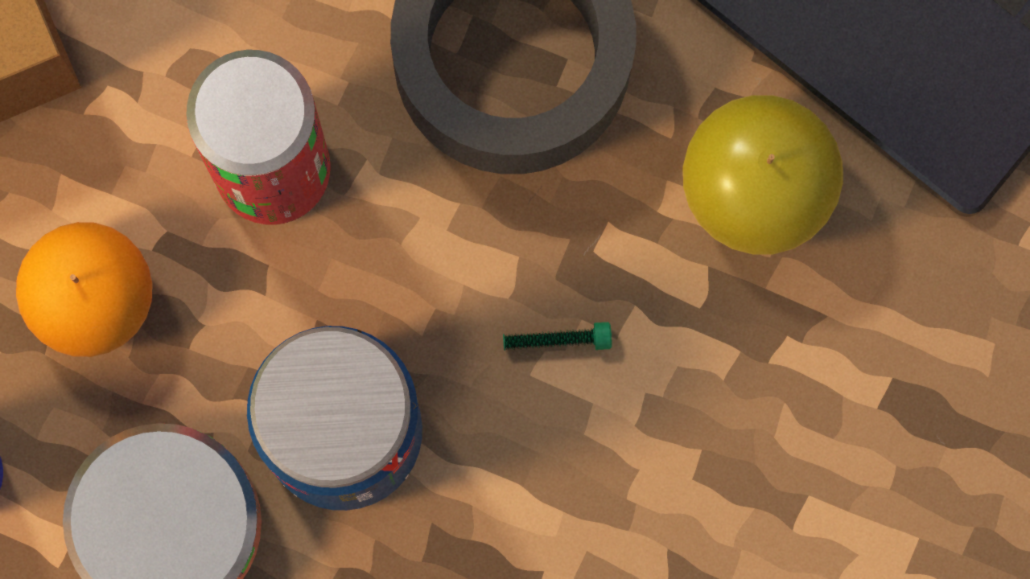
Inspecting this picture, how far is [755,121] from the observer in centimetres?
130.8

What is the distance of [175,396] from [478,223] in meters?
0.16

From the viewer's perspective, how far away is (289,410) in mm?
1234

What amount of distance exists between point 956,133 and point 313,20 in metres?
0.30

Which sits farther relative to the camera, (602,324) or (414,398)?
(602,324)

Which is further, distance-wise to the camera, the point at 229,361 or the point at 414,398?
the point at 229,361

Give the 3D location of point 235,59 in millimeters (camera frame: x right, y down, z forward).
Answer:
(-115, -95, 1236)

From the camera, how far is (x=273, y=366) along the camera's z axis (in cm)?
123.6

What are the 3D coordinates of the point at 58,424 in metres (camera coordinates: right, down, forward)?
(-0.206, 0.061, 1.348)

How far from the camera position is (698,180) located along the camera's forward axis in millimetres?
1315

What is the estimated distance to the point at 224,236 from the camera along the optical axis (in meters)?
1.36

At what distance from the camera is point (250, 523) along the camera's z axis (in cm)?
130.9

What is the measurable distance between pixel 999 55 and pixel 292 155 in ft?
1.12

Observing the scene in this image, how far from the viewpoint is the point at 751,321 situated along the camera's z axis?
135.7cm

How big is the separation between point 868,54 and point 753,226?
11.2cm

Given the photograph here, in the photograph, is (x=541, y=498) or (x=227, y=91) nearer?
(x=227, y=91)

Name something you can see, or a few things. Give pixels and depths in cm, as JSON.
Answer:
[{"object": "can", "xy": [162, 508], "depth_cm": 130.8}, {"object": "bolt", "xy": [565, 338], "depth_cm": 134.6}]

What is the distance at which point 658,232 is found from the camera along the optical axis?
136.3 cm
